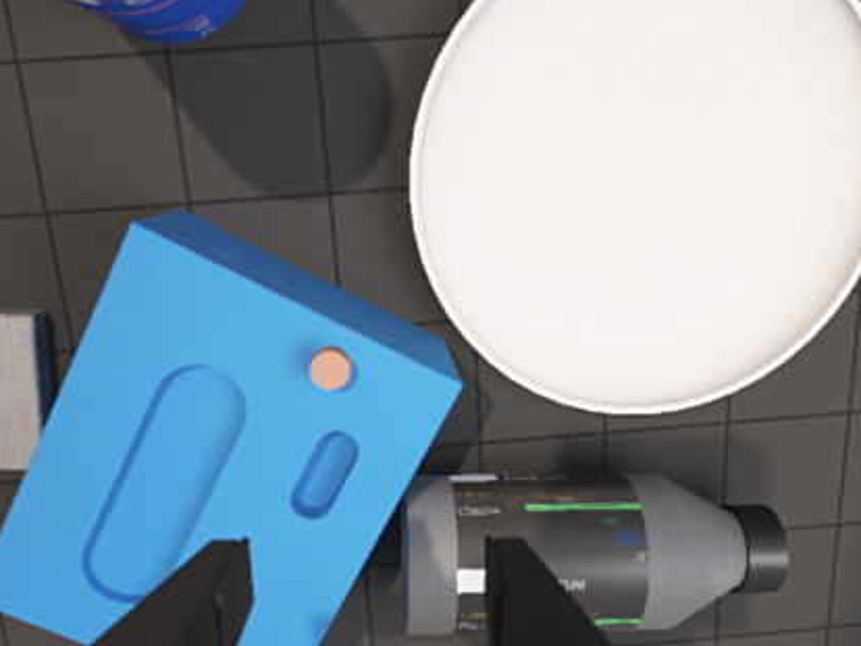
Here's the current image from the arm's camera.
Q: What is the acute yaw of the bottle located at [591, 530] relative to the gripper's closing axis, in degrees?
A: 2
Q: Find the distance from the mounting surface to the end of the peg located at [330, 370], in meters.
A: 0.007
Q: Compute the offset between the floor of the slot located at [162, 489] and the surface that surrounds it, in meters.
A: 0.005
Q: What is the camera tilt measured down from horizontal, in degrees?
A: 77
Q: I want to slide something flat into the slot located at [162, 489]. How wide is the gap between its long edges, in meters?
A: 0.026
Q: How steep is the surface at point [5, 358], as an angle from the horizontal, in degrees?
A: 0
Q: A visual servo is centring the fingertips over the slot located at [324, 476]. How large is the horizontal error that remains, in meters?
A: 0.026
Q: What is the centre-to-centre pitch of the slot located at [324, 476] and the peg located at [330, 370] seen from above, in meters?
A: 0.033
